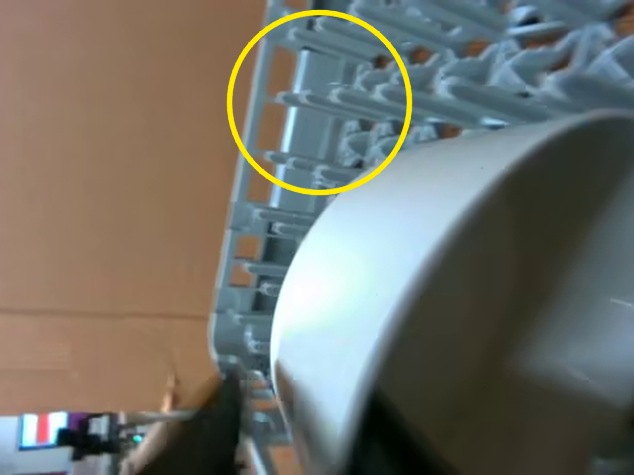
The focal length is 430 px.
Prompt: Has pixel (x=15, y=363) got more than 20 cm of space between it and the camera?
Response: Yes

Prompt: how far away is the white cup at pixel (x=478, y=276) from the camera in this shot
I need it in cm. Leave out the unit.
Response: 14.8

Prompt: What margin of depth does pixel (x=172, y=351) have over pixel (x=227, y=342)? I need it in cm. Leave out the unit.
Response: 12.1

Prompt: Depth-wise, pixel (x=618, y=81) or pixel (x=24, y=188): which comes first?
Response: pixel (x=618, y=81)

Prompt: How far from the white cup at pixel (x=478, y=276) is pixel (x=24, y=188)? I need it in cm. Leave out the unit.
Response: 48.4

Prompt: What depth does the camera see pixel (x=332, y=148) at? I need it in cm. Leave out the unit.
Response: 43.7

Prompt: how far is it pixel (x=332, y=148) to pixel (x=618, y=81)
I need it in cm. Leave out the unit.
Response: 27.6

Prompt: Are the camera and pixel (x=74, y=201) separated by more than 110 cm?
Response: No

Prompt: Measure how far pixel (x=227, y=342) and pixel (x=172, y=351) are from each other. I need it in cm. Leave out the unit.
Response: 16.5

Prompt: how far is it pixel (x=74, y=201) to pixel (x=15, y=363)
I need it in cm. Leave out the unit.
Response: 21.5

